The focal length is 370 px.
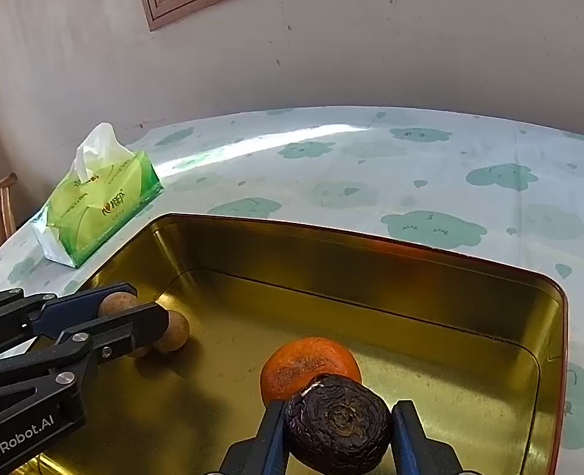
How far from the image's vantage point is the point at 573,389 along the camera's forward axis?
4.92 inches

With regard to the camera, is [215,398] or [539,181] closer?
[215,398]

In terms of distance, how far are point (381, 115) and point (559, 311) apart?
0.384 metres

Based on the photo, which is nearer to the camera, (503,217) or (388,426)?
(388,426)

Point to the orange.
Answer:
(310, 368)

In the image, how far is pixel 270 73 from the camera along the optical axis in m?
0.677

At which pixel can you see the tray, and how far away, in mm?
(556, 292), 116 mm

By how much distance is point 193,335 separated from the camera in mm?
213

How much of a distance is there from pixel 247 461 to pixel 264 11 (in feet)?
2.326

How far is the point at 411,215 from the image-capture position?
0.859 feet

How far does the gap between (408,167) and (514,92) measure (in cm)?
29.4

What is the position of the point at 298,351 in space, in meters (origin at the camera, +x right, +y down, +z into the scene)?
(0.002, 0.045, 0.144)

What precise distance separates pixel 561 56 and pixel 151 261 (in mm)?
549

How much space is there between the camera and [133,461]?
0.496ft

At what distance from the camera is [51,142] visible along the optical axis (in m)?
1.412

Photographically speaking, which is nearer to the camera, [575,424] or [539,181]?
[575,424]

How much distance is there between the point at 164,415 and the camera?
17.1 centimetres

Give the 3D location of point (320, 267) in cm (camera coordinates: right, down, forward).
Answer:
(1.5, 1.6, 19.8)

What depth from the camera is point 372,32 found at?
528mm
